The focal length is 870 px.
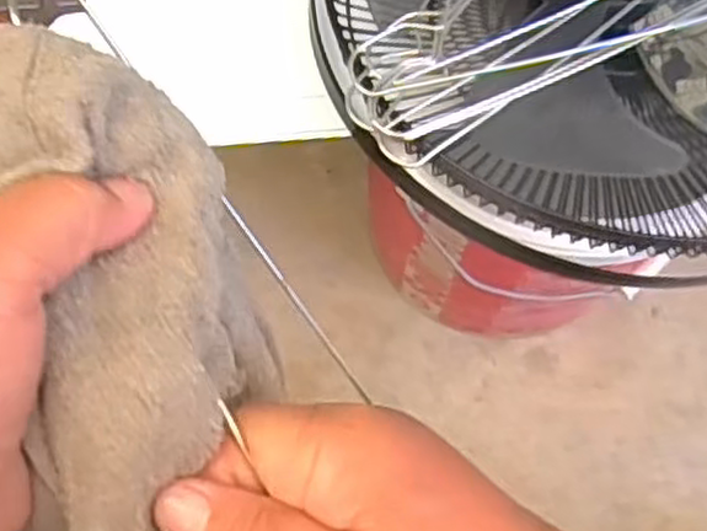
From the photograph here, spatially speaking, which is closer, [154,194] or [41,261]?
[41,261]

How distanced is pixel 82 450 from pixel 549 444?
58.4 centimetres

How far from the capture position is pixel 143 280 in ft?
0.72

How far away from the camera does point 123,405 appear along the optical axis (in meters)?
0.21

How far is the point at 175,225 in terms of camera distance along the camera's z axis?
0.23m

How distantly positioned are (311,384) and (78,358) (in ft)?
1.84

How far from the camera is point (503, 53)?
44.9 cm

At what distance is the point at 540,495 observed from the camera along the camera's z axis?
751mm

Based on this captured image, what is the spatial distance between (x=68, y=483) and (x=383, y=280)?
591mm

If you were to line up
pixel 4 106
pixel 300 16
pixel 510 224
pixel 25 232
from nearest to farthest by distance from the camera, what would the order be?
pixel 25 232
pixel 4 106
pixel 510 224
pixel 300 16

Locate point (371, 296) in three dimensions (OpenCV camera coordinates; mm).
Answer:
(15, 26, 795)

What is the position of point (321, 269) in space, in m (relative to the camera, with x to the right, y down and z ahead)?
(-0.031, 0.002, 0.818)

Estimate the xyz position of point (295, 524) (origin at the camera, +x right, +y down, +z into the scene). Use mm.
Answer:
(-15, 63, 227)

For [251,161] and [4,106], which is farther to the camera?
[251,161]

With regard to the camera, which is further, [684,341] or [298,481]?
[684,341]

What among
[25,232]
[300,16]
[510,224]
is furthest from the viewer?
[300,16]

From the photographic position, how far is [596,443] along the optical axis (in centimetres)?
74.3

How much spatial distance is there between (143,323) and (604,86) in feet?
1.09

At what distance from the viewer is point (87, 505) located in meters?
0.22

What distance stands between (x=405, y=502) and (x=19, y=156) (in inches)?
5.10

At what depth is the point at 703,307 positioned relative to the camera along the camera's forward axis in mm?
801

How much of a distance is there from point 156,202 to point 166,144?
0.02 meters

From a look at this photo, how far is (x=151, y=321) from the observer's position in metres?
0.22
